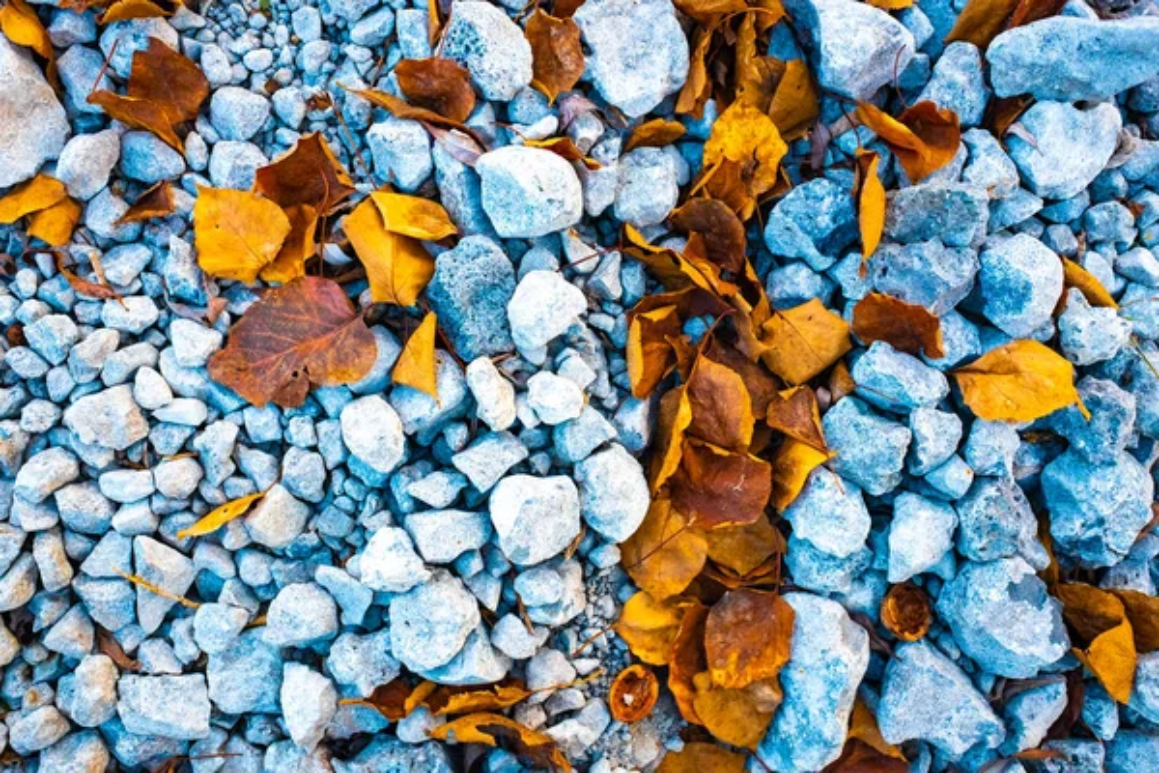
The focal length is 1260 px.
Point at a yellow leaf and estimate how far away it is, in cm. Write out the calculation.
Location: (1017, 383)
Edges: (959, 385), (1073, 379)
Size in pixels = √((1073 - 959)² + (385 - 379)²) = 114 px
Actual size ≈ 5.3 cm
Distance from the camera = focal length · actual size / size in pixels = 1260 · 5.3 / 114 = 58.6 cm
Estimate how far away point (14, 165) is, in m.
0.553
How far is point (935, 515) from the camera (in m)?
0.587
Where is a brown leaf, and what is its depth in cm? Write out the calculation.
Location: (296, 344)
Edges: (211, 375), (362, 319)
Size in pixels = √((362 - 211)² + (375 - 319)²) = 161 px
Actual size ≈ 7.0 cm
Distance from the camera = focal length · actual size / size in pixels = 1260 · 7.0 / 161 = 54.8 cm
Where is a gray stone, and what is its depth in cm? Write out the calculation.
Location: (1005, 617)
Edges: (955, 576), (1057, 659)
Size in pixels = √((1057 - 955)² + (659 - 576)²) = 132 px
Actual size ≈ 6.1 cm
Distance from the camera = focal length · actual size / size in pixels = 1260 · 6.1 / 132 = 58.2 cm
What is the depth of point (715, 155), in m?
0.598
